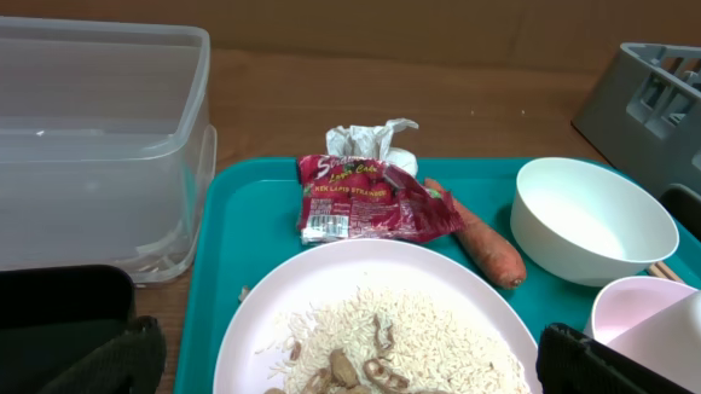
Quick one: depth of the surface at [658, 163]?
About 392 millimeters.

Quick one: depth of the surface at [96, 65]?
About 339 millimeters.

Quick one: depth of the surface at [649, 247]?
About 295 millimeters.

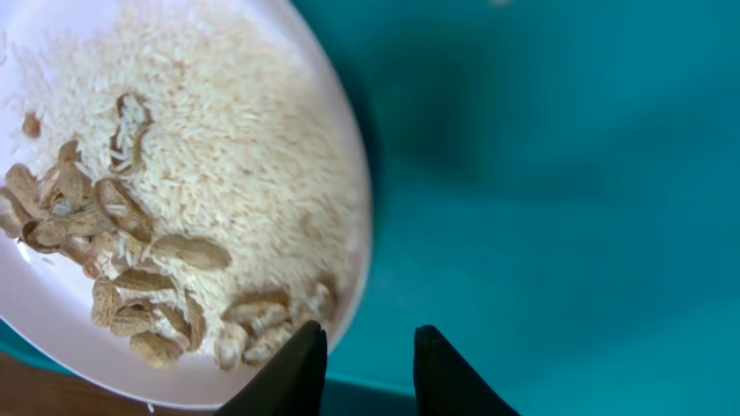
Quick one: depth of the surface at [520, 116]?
About 123 millimeters.

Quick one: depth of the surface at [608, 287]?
About 134 millimeters.

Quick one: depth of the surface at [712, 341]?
About 133 millimeters.

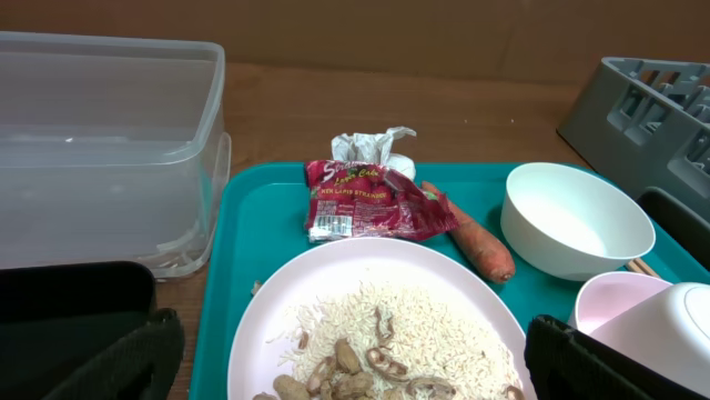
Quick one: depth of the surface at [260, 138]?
About 416 millimeters.

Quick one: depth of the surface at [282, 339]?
About 230 millimeters.

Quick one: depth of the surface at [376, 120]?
About 479 millimeters.

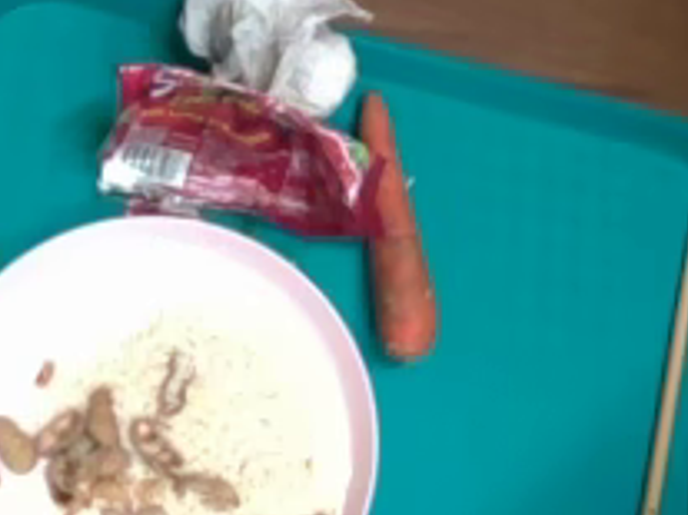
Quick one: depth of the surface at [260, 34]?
About 457 millimeters.

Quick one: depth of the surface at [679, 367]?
About 552 millimeters.

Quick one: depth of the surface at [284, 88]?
About 461 millimeters.

